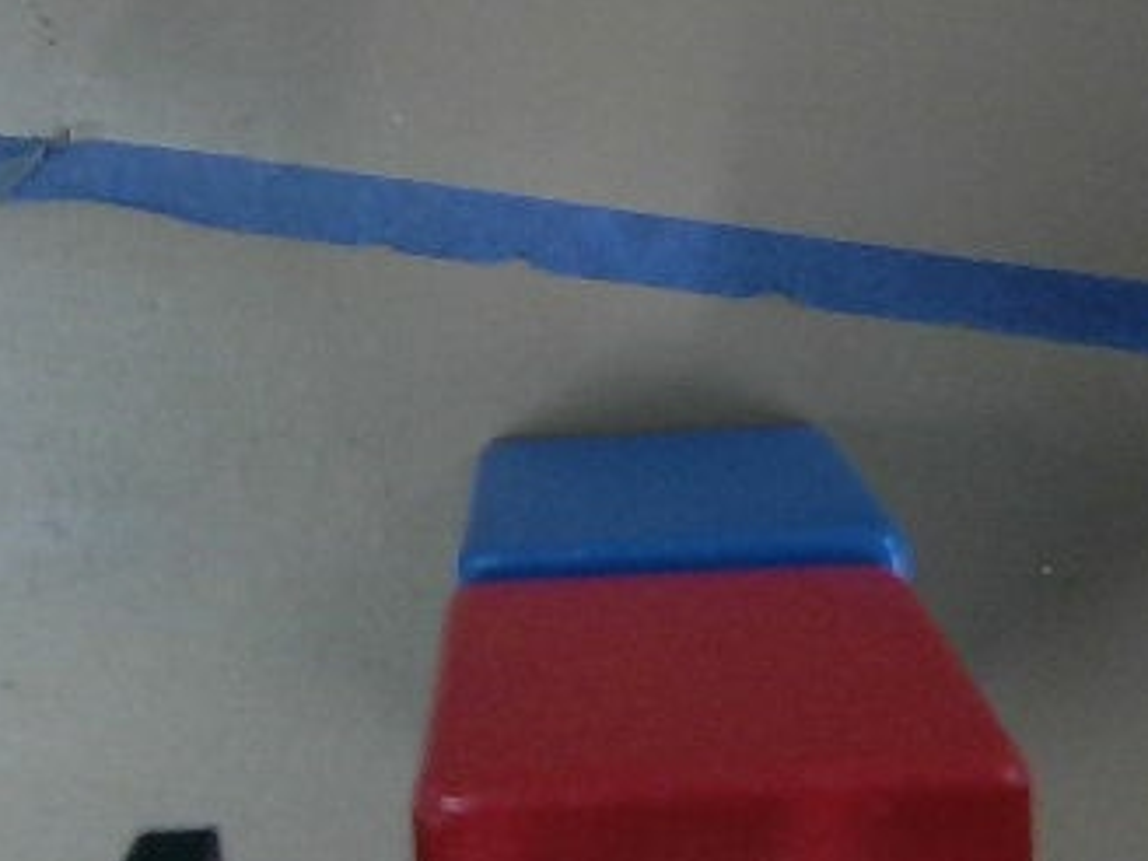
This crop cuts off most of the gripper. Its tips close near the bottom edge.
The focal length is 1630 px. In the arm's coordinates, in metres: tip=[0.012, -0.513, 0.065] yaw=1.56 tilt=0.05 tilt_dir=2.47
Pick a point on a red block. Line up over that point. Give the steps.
Red block: pixel (726, 803)
Where the gripper would land: (708, 855)
Offset right in the picture ≈ -0.001 m
Offset up in the picture ≈ 0.018 m
Picture right, in the arm's axes = (cos(yaw), sin(yaw)) = (cos(1.56), sin(1.56)) = (0.011, 1.000)
Picture up, in the arm's axes = (-sin(yaw), cos(yaw)) = (-1.000, 0.011)
Move = offset right × picture right + offset up × picture up = -0.001 × (0.011, 1.000) + 0.018 × (-1.000, 0.011) = (-0.018, -0.001) m
Goal = tip + move = (0.012, -0.513) + (-0.018, -0.001) = (-0.006, -0.514) m
Distance to move = √((-0.018)² + (-0.001)²) = 0.018 m
Already lined up (within 0.02 m)? 0.018 < 0.02, so yes
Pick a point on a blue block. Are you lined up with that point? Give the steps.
Blue block: pixel (733, 498)
Where the gripper would land: (708, 855)
Offset right in the picture ≈ 0.007 m
Offset up in the picture ≈ 0.028 m
Picture right, in the arm's axes = (cos(yaw), sin(yaw)) = (cos(1.56), sin(1.56)) = (0.011, 1.000)
Picture up, in the arm's axes = (-sin(yaw), cos(yaw)) = (-1.000, 0.011)
Move = offset right × picture right + offset up × picture up = 0.007 × (0.011, 1.000) + 0.028 × (-1.000, 0.011) = (-0.028, 0.007) m
Goal = tip + move = (0.012, -0.513) + (-0.028, 0.007) = (-0.016, -0.506) m
Distance to move = √((-0.028)² + 0.007²) = 0.029 m
Lined up (within 0.02 m)? 0.029 ≥ 0.02, so no
